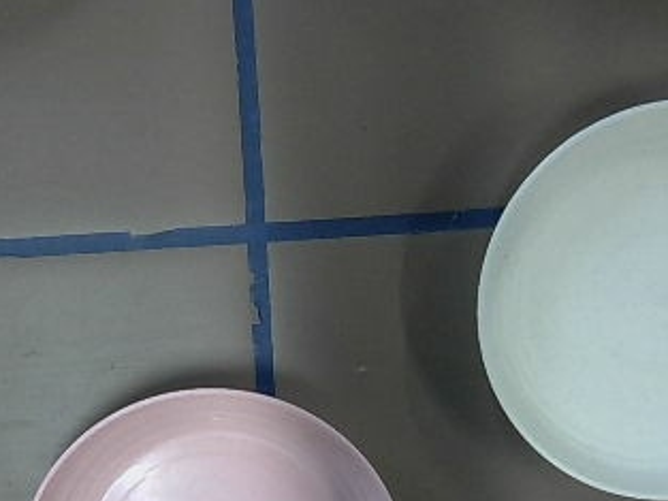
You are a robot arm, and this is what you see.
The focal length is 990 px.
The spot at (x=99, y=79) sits 50 cm from the camera.
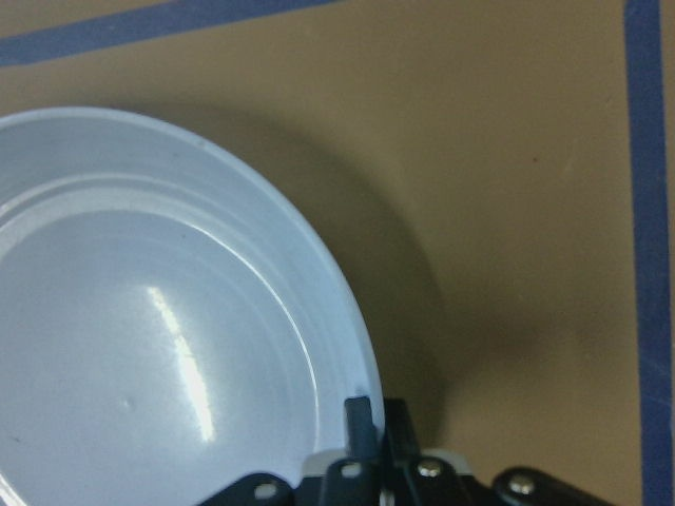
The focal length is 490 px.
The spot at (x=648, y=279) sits 15 cm from the camera.
